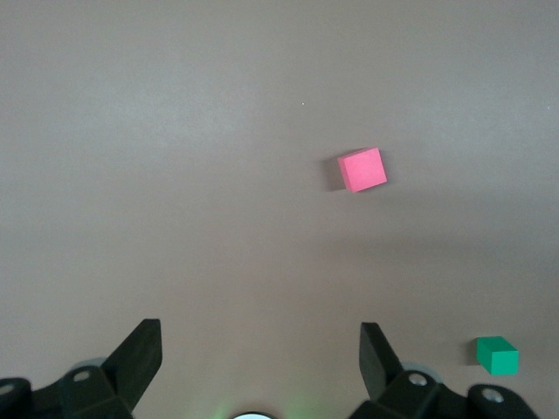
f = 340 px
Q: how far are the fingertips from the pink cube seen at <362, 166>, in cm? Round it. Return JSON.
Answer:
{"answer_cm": 45}
